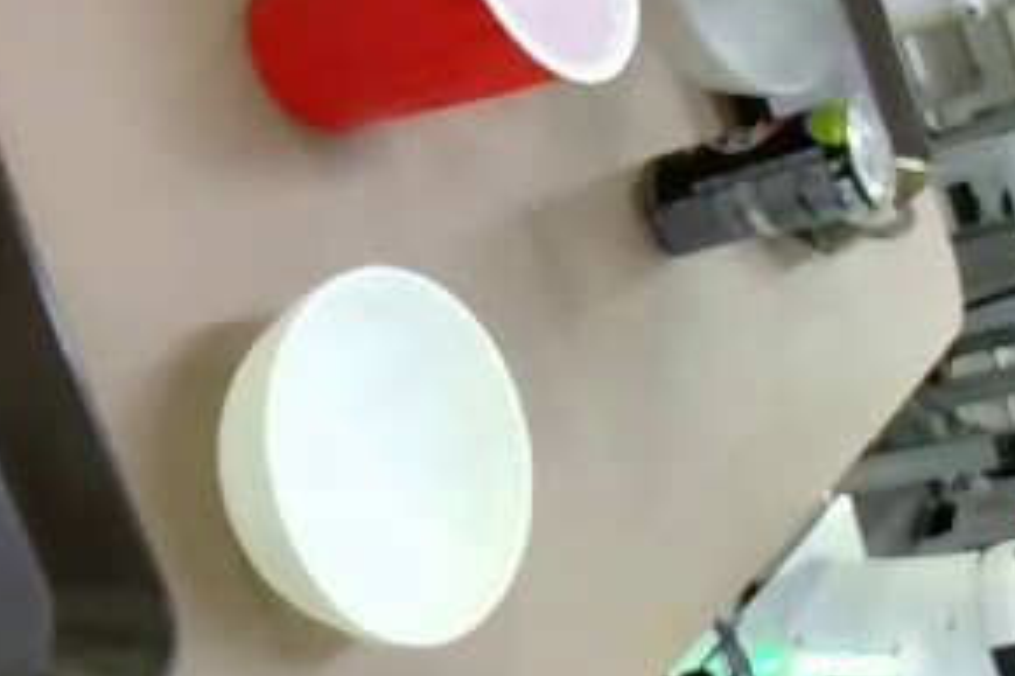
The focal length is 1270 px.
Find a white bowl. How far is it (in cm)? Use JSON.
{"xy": [372, 422], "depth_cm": 37.2}
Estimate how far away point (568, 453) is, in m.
0.518
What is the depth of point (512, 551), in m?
0.396
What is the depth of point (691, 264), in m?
0.628
